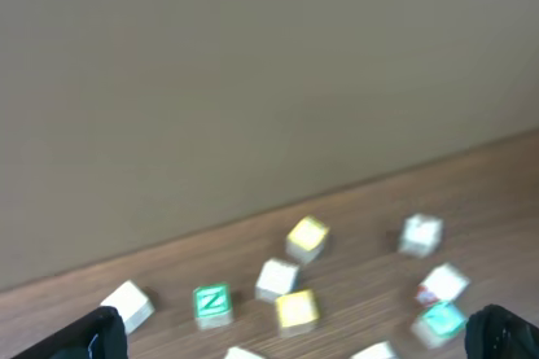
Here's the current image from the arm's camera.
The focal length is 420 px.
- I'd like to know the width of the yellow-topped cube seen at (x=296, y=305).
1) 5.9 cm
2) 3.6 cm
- 2
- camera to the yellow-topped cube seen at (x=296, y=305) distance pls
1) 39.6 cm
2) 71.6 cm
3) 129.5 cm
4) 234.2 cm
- 1
